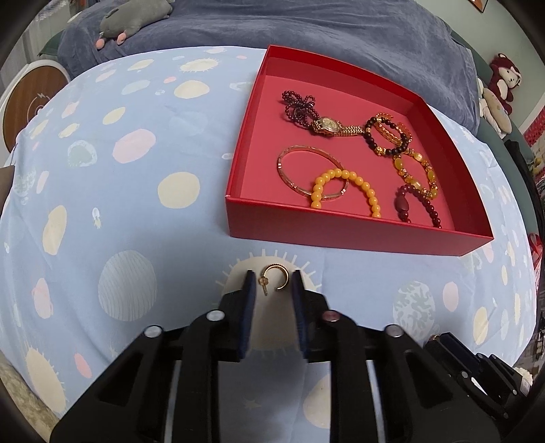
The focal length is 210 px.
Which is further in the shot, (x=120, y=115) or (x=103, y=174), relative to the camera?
(x=120, y=115)

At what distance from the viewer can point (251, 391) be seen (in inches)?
3.74

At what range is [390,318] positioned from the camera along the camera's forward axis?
0.412ft

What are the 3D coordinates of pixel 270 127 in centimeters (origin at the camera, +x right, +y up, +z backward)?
(-0.3, 9.0, -18.7)

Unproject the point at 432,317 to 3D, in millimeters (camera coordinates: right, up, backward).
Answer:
(138, -82, -128)

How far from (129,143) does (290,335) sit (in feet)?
0.71

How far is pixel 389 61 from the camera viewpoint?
60.7 cm

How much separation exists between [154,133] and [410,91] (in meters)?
0.35

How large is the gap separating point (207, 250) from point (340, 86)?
27.7 cm

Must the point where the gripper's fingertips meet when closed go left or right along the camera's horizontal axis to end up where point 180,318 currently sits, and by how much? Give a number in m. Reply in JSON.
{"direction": "left", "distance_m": 0.056}

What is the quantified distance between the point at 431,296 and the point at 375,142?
174 mm

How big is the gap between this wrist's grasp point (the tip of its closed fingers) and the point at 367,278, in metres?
0.07

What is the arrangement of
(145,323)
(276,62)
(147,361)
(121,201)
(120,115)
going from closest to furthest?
(147,361), (145,323), (121,201), (120,115), (276,62)

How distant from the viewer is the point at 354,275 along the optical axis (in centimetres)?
13.8

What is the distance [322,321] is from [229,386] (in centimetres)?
7.6

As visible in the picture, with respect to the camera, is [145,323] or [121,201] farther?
[121,201]

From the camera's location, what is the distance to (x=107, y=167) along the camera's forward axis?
0.476 feet

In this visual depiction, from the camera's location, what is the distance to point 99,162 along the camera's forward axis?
146 millimetres

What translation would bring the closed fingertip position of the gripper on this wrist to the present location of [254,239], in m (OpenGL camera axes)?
(-0.012, 0.023, -0.006)

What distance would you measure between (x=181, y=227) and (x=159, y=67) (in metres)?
0.31

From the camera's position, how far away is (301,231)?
4.72 inches

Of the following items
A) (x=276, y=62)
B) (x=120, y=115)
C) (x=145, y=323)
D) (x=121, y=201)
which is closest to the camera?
(x=145, y=323)

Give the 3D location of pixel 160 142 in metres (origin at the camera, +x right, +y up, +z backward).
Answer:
(-0.104, 0.073, -0.164)

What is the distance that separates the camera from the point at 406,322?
12.5 cm

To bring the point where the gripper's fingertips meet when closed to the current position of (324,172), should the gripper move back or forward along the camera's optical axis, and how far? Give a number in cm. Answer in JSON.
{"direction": "forward", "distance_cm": 4.3}

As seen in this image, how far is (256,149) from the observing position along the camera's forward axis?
0.17 meters

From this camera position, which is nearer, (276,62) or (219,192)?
(219,192)
